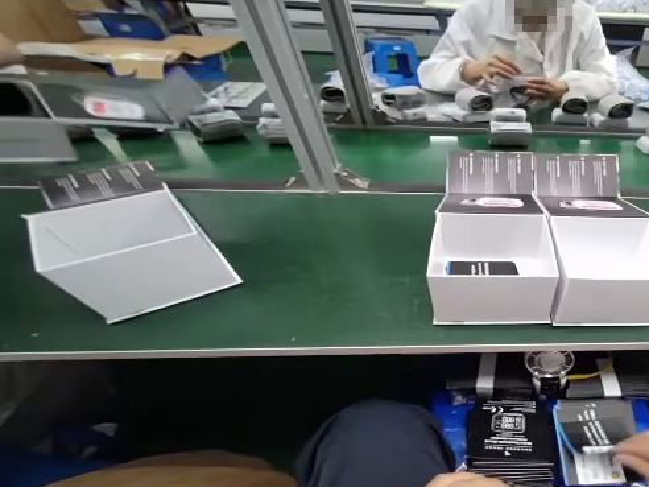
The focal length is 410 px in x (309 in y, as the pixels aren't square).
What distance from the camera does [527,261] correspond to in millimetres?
430

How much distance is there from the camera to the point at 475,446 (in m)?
0.369

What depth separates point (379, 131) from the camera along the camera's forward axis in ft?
3.080

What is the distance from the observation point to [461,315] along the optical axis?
14.76 inches

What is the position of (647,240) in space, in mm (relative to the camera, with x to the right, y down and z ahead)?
(294, -14, 324)

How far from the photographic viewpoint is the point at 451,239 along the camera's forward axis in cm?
45.9

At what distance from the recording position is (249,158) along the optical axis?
925mm

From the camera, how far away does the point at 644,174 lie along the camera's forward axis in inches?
26.74

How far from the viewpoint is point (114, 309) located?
510mm

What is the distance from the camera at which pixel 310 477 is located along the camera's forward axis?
386 millimetres
